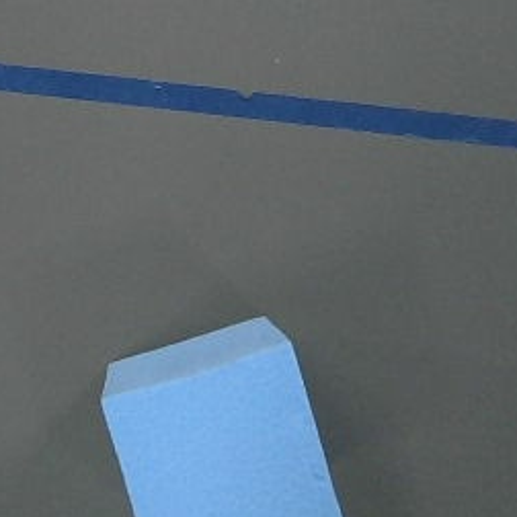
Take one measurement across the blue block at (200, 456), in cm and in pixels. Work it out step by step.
True size ≈ 5.4 cm
Edges: (126, 478), (313, 424)
Size in the image = √((313 - 126)² + (478 - 424)²) = 195 px
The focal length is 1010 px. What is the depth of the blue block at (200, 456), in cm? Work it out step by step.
Distance = focal length × true size / size in the image = 1010 × 5.4 / 195 = 28.0 cm
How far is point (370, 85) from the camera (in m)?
0.366
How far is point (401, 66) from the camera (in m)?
0.367
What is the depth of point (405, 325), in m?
0.364
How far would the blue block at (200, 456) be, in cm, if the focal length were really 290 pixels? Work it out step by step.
Distance = focal length × true size / size in the image = 290 × 5.4 / 195 = 8.0 cm
